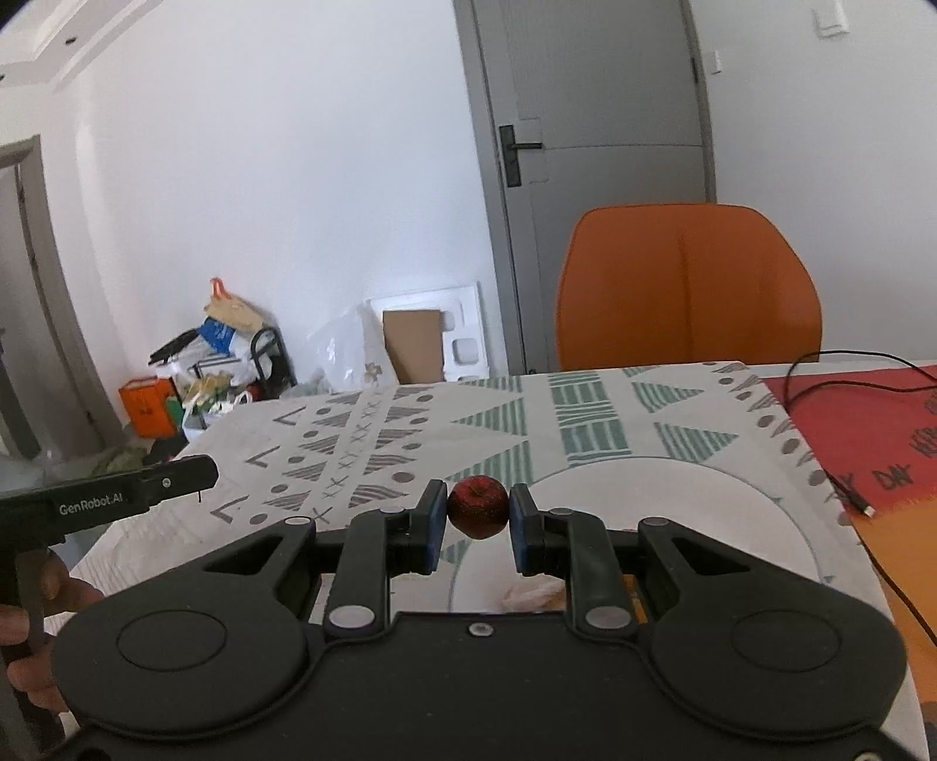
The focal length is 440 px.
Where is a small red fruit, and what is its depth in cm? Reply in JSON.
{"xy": [478, 507], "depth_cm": 12.2}
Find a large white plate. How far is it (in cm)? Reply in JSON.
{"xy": [732, 516], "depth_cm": 23.5}
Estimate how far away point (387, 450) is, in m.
0.40
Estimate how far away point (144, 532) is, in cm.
32.4
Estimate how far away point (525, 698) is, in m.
0.04
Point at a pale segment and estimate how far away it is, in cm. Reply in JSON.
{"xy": [530, 593], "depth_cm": 21.4}
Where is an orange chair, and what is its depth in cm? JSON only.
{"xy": [686, 287], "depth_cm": 67.0}
